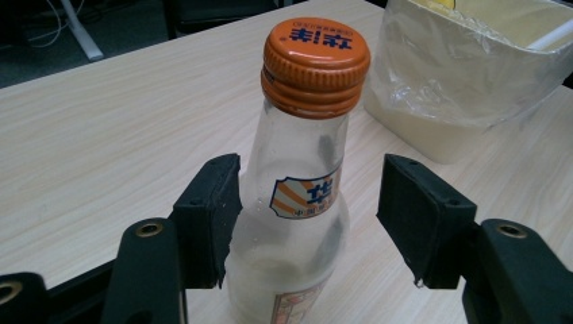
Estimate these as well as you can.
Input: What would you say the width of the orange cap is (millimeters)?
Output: 26
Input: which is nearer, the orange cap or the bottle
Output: orange cap
